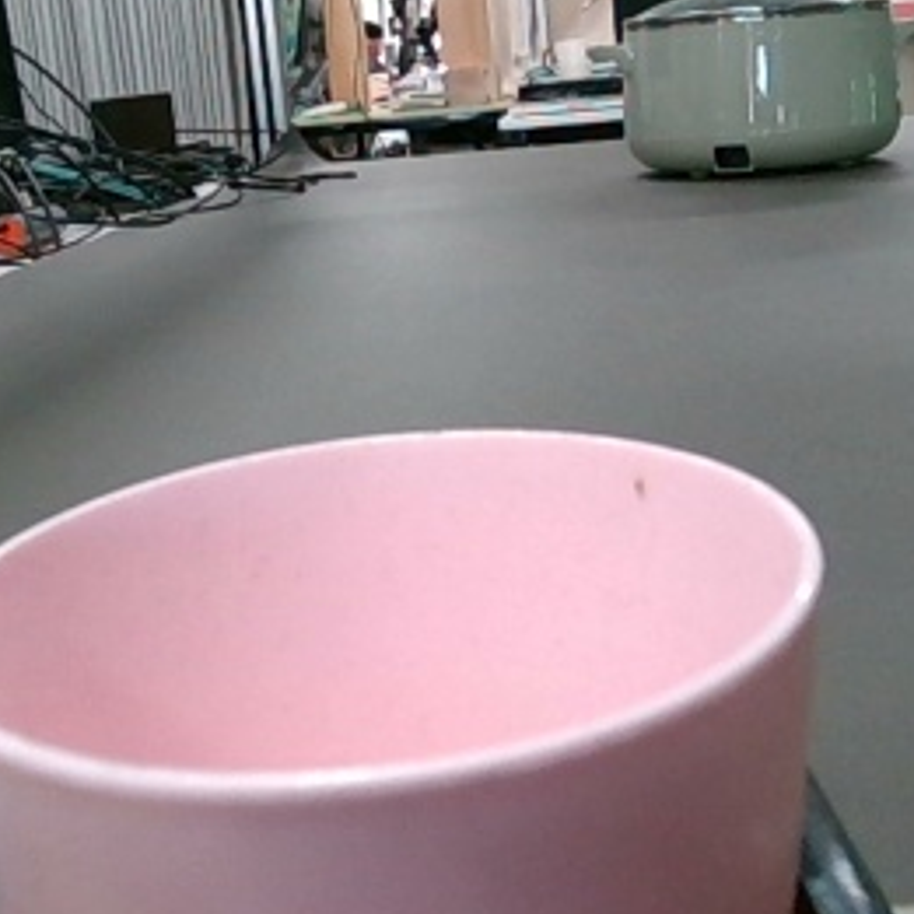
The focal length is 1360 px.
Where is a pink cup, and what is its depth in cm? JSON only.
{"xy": [541, 842], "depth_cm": 9.5}
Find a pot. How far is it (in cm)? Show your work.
Pixel: (758, 71)
Edges: (623, 74), (895, 46)
Apparent size = √((895 − 623)² + (74 − 46)²) = 273 px
Physical size ≈ 23.4 cm
Depth = focal length × physical size ÷ apparent size = 1360 × 23.4 ÷ 273 = 116.6 cm
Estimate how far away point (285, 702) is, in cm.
14.8
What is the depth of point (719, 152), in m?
1.160
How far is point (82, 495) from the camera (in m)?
0.425
